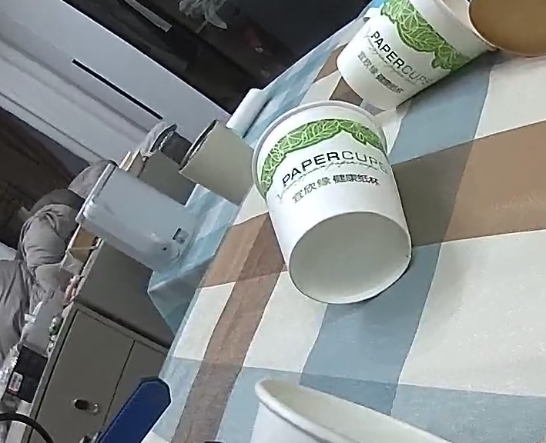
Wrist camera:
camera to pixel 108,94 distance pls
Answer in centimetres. Relative to the camera, pixel 108,94 sits at a depth of 328.9 centimetres.
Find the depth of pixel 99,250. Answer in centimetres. From the lens, pixel 99,250 is about 112.1 centimetres away.
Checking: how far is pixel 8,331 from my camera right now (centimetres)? From the lens, pixel 8,331 is about 169.8 centimetres away.
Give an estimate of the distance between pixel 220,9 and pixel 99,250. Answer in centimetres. A string stretched from pixel 220,9 to pixel 99,250 would measure 183.2 centimetres.
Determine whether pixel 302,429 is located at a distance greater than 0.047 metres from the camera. Yes.
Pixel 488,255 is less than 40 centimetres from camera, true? Yes.
